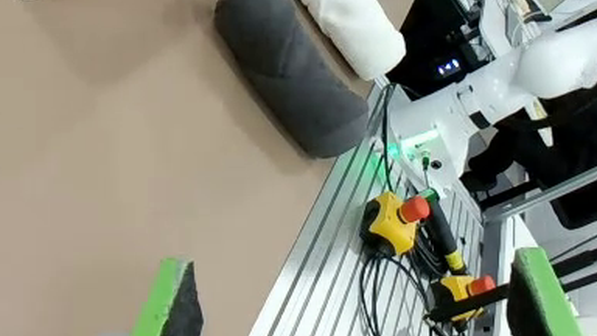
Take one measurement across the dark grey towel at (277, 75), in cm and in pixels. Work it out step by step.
Real span ≈ 7.5 cm
Edge pixels: (256, 91), (315, 48)
Span in the image = √((315 − 256)² + (91 − 48)²) = 73 px
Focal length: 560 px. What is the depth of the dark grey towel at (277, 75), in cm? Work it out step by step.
Distance from the camera = focal length × real span / span in the image = 560 × 7.5 / 73 = 57.5 cm
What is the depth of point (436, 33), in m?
2.085
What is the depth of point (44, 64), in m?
0.379
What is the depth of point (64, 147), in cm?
36.7
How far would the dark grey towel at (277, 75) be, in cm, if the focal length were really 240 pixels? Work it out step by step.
Distance from the camera = focal length × real span / span in the image = 240 × 7.5 / 73 = 24.7 cm
